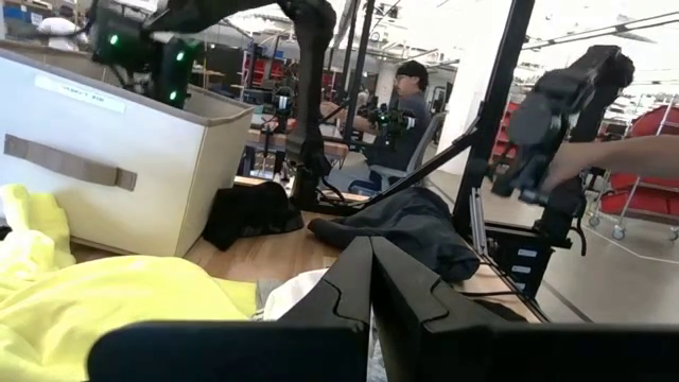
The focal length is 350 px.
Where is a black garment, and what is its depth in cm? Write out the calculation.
Pixel: (253, 211)
Edges: (241, 187), (255, 236)
Size in pixels = √((255 - 241)² + (236 - 187)²) = 51 px
Real size ≈ 9.5 cm
Distance from the camera = focal length × real size / size in pixels = 350 × 9.5 / 51 = 65.2 cm
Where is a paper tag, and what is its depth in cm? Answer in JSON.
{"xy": [96, 99], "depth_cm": 39.2}
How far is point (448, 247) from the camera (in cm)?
56.9
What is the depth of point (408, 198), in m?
0.723
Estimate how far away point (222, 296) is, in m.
0.338
